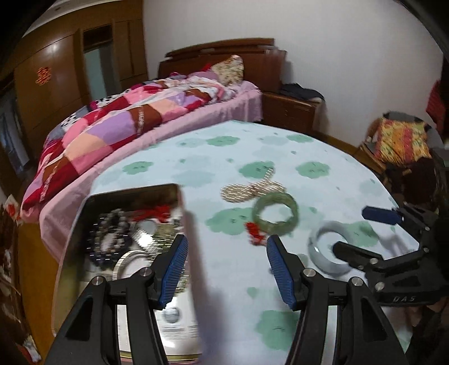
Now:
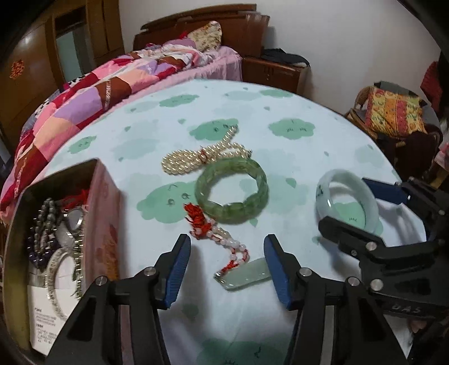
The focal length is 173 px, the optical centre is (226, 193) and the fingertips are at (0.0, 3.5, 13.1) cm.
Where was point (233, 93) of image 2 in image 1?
[267, 138]
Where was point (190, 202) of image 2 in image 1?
[249, 221]
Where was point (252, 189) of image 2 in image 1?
[288, 214]
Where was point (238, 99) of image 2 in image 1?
[271, 143]
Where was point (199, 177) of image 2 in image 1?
[255, 205]
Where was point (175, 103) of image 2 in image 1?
[220, 143]
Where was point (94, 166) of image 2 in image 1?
[176, 190]
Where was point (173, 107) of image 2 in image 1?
[220, 147]
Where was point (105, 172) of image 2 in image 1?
[183, 196]
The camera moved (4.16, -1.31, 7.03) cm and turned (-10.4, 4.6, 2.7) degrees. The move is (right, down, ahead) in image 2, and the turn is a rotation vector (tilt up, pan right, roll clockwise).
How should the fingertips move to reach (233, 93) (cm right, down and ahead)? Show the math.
Same point in image 1: (267, 138)
Lens distortion: too large to triangulate
Estimated depth: about 27.5 cm
Right of the camera: about 1.3 cm
Down from the camera: about -18.1 cm
Offset = (right, down, depth) - fingertips = (1.3, -18.1, 27.5) - (0.0, 3.5, 13.1) = (1.3, -21.6, 14.4) cm
Between the fingers? no
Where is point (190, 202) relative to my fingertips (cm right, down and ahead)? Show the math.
Same point in image 1: (249, 221)
Lens distortion: small
Corrected for the turn = (249, 221) rotated by (10.4, -4.6, -2.7) degrees = (235, 188)
Shift in x = 235 - 190 = 45 px
Pixels from centre = 235 - 226 = 9 px
Depth = (focal length * move right - pixels from centre * move ahead) / shift = (173 * 4.16 - 9 * 7.03) / 45 = (719.68 - 63.27) / 45 = 656.41 / 45 = 14.6 cm
Right of the camera = (x - centre x) * depth / focal length = (190 - 226) * 14.6 / 173 = -3.0 cm
Down from the camera = (y - centre y) * depth / focal length = (202 - 193) * 14.6 / 173 = 0.8 cm
Offset = (right, down, depth) - fingertips = (-3.0, 0.8, 14.6) - (0.0, 3.5, 13.1) = (-3.0, -2.7, 1.5) cm
Between the fingers? no
